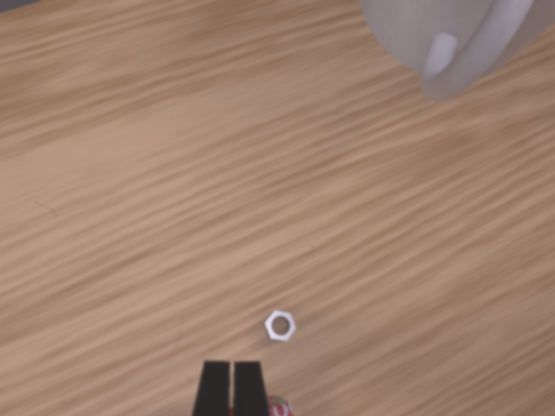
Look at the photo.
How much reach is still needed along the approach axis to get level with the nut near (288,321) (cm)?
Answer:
3.7 cm.
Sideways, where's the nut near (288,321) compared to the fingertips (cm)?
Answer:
2.0 cm right.
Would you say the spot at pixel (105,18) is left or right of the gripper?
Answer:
Left.
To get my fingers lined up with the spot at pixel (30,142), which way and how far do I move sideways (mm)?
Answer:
74 mm left.
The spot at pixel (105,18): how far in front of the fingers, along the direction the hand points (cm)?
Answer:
9.2 cm.
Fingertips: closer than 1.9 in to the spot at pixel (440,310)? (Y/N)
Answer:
N.
